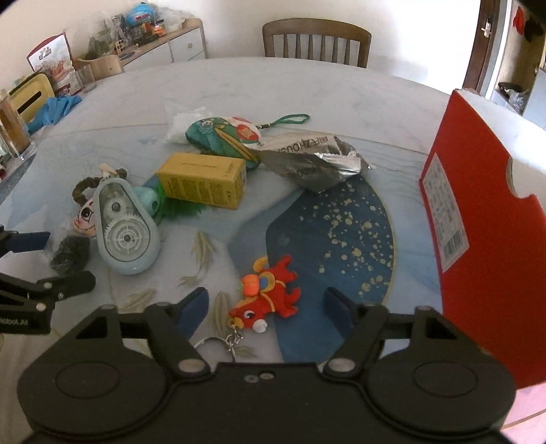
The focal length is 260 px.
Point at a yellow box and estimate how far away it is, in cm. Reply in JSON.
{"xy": [215, 181], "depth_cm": 19.0}
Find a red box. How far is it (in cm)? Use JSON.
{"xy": [476, 238], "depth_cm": 12.0}
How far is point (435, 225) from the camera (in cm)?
18.1
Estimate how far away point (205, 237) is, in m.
0.197
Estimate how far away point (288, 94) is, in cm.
33.7
